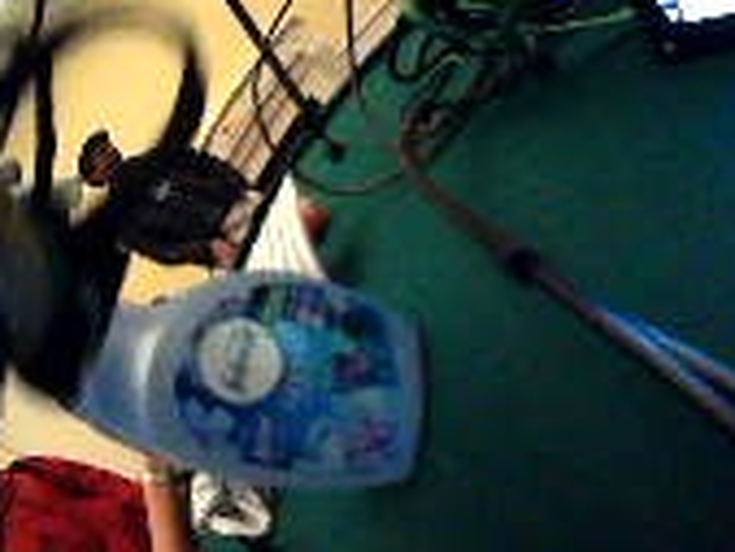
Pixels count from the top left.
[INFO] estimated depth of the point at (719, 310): 2.6 inches.
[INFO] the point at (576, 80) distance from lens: 6.3 inches.
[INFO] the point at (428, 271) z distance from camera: 8.0 inches.
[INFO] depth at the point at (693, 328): 2.8 inches.
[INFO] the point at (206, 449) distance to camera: 4.0 inches.
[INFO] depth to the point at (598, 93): 5.6 inches.
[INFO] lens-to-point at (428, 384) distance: 6.5 inches.
